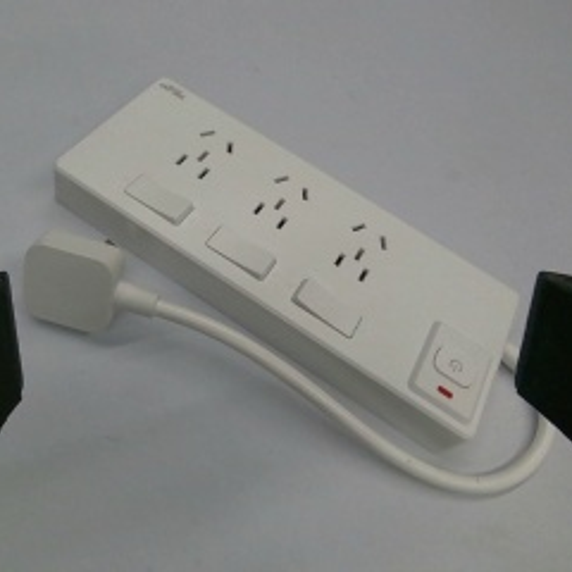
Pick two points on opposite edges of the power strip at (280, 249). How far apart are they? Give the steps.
Real size ≈ 21.3 cm
Edges: (94, 133), (493, 382)
Size in the image = √((493 - 94)² + (382 - 133)²) = 470 px
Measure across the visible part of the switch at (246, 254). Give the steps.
Real size ≈ 2.8 cm
Edges: (215, 234), (267, 268)
Size in the image = √((267 - 215)² + (268 - 234)²) = 62 px
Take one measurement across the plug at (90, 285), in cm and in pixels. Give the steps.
Real size ≈ 5.3 cm
Edges: (25, 268), (156, 304)
Size in the image = √((156 - 25)² + (304 - 268)²) = 136 px
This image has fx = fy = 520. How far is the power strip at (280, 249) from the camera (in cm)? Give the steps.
Depth = focal length × real size / size in the image = 520 × 21.3 / 470 = 23.6 cm
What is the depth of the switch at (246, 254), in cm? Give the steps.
Depth = focal length × real size / size in the image = 520 × 2.8 / 62 = 23.5 cm
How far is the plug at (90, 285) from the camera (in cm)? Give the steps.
Depth = focal length × real size / size in the image = 520 × 5.3 / 136 = 20.3 cm
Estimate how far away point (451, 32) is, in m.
0.41
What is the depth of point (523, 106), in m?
0.38
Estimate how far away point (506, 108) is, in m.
0.37
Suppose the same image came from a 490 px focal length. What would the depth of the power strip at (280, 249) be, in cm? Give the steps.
Depth = focal length × real size / size in the image = 490 × 21.3 / 470 = 22.2 cm
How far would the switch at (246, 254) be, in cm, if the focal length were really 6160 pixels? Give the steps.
Depth = focal length × real size / size in the image = 6160 × 2.8 / 62 = 278.2 cm
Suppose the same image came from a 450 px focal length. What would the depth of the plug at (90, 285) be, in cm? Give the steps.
Depth = focal length × real size / size in the image = 450 × 5.3 / 136 = 17.5 cm
